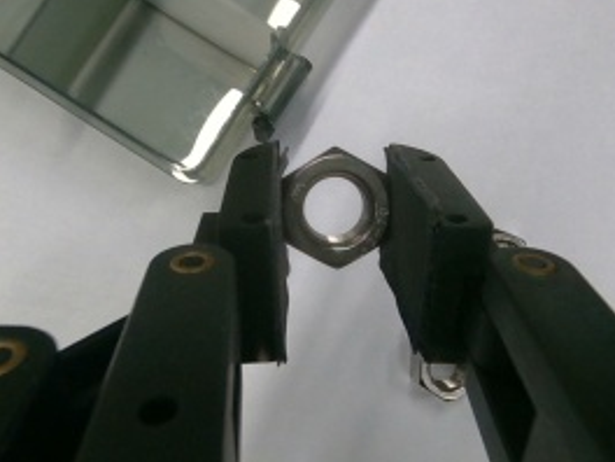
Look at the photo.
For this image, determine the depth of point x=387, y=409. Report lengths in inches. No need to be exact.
approx. 7 inches
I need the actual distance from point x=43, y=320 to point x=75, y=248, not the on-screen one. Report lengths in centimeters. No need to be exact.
approx. 3 centimeters
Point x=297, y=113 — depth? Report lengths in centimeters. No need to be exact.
approx. 19 centimeters
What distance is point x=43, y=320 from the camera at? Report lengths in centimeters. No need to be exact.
approx. 18 centimeters
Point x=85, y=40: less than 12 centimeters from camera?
no
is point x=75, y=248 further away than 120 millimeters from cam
yes
